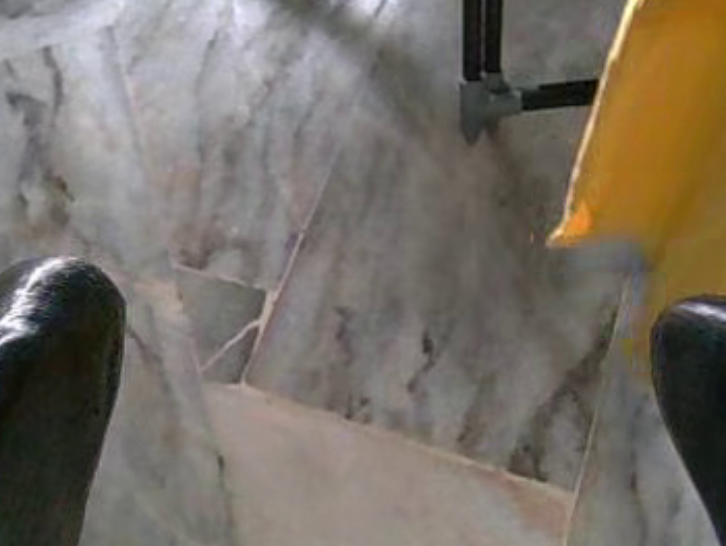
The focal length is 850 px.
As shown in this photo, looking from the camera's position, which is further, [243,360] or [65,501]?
[243,360]

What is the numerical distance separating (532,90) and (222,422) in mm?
413

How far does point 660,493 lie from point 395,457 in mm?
214

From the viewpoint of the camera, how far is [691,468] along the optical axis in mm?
96

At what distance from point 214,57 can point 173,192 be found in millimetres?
164

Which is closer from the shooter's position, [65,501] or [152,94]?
[65,501]

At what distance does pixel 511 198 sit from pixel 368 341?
0.636ft

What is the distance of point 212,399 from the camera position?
72.2cm

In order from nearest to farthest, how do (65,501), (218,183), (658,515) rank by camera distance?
(65,501)
(658,515)
(218,183)

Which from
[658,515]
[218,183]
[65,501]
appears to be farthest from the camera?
[218,183]

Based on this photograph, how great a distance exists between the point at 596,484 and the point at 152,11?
0.659 meters

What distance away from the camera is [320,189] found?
0.803 metres

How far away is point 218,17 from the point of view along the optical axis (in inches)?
35.21

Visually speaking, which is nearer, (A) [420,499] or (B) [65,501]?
(B) [65,501]

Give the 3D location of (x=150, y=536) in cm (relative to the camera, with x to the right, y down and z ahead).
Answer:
(-17.4, 21.5, 67.6)

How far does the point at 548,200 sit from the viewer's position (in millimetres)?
785

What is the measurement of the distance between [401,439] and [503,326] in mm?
134

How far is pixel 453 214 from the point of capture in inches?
30.85

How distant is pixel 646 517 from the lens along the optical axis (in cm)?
66.6

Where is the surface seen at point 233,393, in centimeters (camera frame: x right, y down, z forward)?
(-11.3, 10.4, 72.3)

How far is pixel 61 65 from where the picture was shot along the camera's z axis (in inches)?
34.67

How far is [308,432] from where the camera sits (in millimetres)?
707

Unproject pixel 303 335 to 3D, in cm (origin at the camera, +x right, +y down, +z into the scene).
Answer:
(-5.3, 5.5, 74.3)
